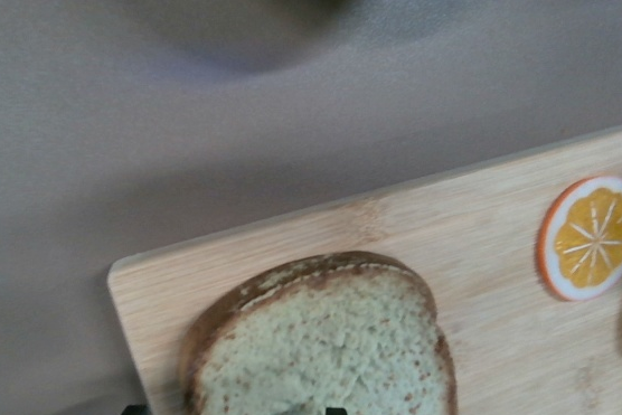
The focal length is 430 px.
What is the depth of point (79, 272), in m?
0.159
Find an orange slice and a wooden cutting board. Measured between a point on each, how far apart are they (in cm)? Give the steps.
Orange slice: pixel (584, 234), depth ≈ 19.6 cm
Wooden cutting board: pixel (490, 241), depth ≈ 18.8 cm
Gap across the image ≈ 4.8 cm
Depth gap = 19.6 - 18.8 = 0.8 cm
Distance = √(gap across the image² + depth gap²) = √(4.8² + 0.8²) = 4.9 cm
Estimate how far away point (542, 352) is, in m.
0.212
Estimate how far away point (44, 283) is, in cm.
15.7
